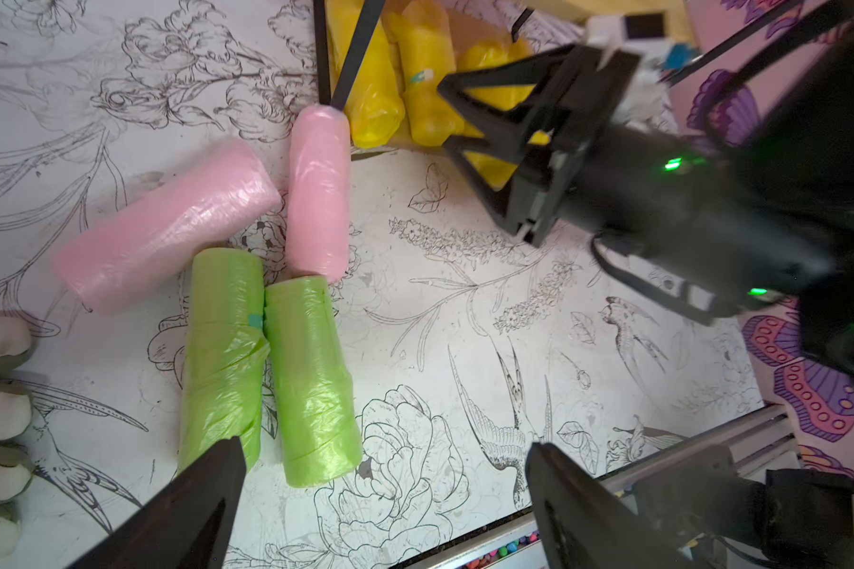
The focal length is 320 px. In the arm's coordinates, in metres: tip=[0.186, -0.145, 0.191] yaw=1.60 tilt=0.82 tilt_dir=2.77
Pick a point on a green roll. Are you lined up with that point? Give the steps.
Green roll: at (312, 380)
Where the gripper would land, going straight down: (309, 411)
Gap right in the image ≈ 0.001 m
Gap up in the image ≈ 0.019 m
Image right, in the arm's axes = (cos(yaw), sin(yaw)) = (cos(1.60), sin(1.60)) = (-0.029, 1.000)
Image up, in the arm's axes = (-sin(yaw), cos(yaw)) = (-1.000, -0.029)
Move = gap right · image right + gap up · image up = 0.001 · (-0.029, 1.000) + 0.019 · (-1.000, -0.029) = (-0.019, 0.000) m
Target = tip + move = (0.186, -0.145) + (-0.019, 0.000) = (0.167, -0.145) m
Length of the move = √((-0.019)² + 0.000²) = 0.019 m
Lined up (within 0.02 m)? 0.019 < 0.02, so yes
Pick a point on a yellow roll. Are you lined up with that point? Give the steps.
Yellow roll: at (375, 111)
Where the gripper would land, going straight down: (309, 411)
Gap right in the image ≈ 0.040 m
Gap up in the image ≈ 0.230 m
Image right, in the arm's axes = (cos(yaw), sin(yaw)) = (cos(1.60), sin(1.60)) = (-0.029, 1.000)
Image up, in the arm's axes = (-sin(yaw), cos(yaw)) = (-1.000, -0.029)
Move = gap right · image right + gap up · image up = 0.040 · (-0.029, 1.000) + 0.230 · (-1.000, -0.029) = (-0.231, 0.033) m
Target = tip + move = (0.186, -0.145) + (-0.231, 0.033) = (-0.045, -0.112) m
Length of the move = √((-0.231)² + 0.033²) = 0.233 m
Lined up (within 0.02 m)? 0.233 ≥ 0.02, so no
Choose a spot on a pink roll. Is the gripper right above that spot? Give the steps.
Pink roll: at (116, 261)
Where the gripper would land, going straight down: (309, 411)
Gap right in the image ≈ -0.124 m
Gap up in the image ≈ 0.086 m
Image right, in the arm's axes = (cos(yaw), sin(yaw)) = (cos(1.60), sin(1.60)) = (-0.029, 1.000)
Image up, in the arm's axes = (-sin(yaw), cos(yaw)) = (-1.000, -0.029)
Move = gap right · image right + gap up · image up = -0.124 · (-0.029, 1.000) + 0.086 · (-1.000, -0.029) = (-0.082, -0.126) m
Target = tip + move = (0.186, -0.145) + (-0.082, -0.126) = (0.104, -0.271) m
Length of the move = √((-0.082)² + (-0.126)²) = 0.150 m
Lined up (within 0.02 m)? 0.150 ≥ 0.02, so no
